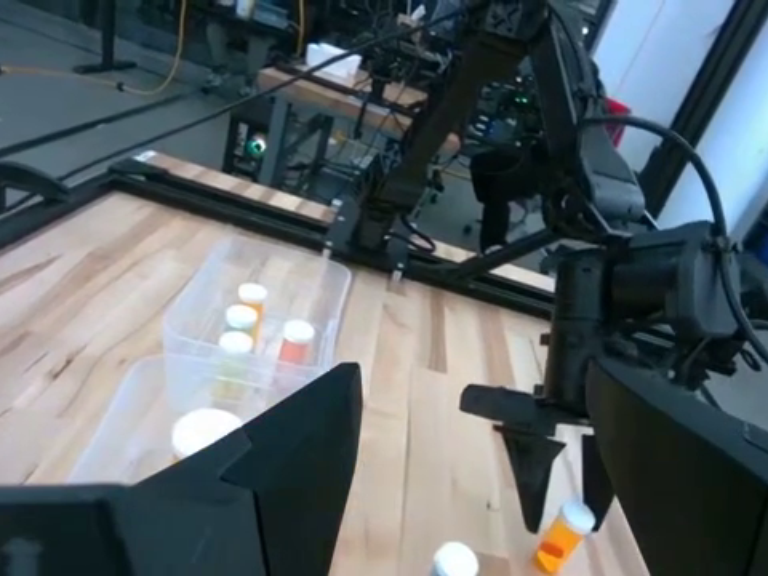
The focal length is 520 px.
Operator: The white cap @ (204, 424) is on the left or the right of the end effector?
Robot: left
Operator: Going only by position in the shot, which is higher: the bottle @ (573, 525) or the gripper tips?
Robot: the gripper tips
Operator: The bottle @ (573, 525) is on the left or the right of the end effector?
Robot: right
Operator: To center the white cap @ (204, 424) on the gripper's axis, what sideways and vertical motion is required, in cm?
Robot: left 15.5cm, down 14.1cm
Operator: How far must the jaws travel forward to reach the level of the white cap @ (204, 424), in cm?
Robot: approximately 19.0cm
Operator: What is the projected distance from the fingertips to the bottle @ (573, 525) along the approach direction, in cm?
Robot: approximately 21.3cm
